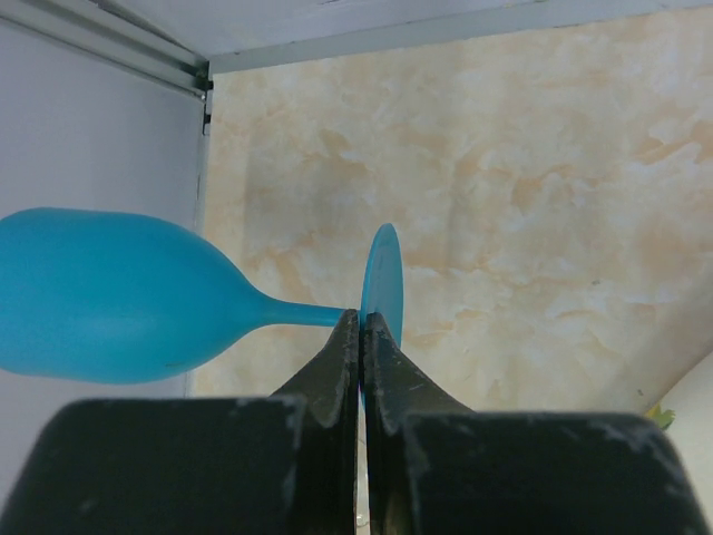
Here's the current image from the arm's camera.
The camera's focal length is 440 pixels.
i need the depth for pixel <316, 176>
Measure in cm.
31.3cm.
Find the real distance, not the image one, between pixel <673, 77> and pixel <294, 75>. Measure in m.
It comes to 0.236m.
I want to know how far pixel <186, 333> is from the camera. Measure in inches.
Maybe 6.6in.
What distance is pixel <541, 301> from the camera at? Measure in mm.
Estimated at 238mm.
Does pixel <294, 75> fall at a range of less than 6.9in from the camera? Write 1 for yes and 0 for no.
0
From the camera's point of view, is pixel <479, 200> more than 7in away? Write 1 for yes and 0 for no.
1
